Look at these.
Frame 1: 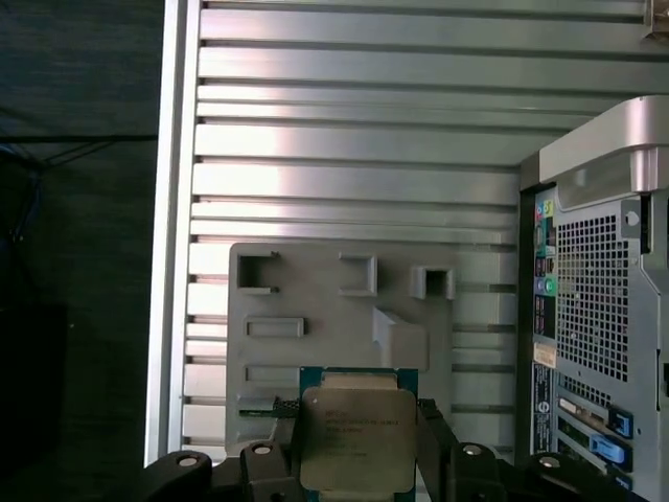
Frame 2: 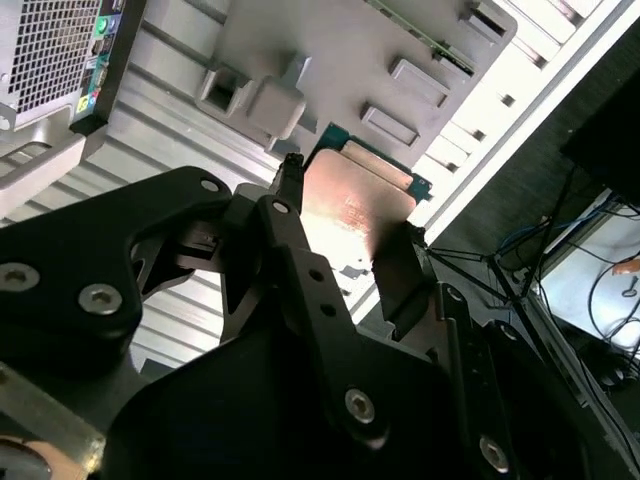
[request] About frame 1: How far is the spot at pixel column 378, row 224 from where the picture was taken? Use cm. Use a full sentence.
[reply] From the lens, the spot at pixel column 378, row 224 is about 41.2 centimetres away.
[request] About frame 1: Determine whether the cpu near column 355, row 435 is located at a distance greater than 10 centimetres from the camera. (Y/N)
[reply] Y.
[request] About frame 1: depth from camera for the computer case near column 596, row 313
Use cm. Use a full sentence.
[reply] The computer case near column 596, row 313 has a depth from the camera of 29.9 centimetres.
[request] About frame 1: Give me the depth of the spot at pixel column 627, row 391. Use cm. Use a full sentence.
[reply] Seen from the camera, the spot at pixel column 627, row 391 lies at a depth of 26.2 centimetres.
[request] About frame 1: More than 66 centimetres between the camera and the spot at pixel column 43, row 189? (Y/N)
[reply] Y.
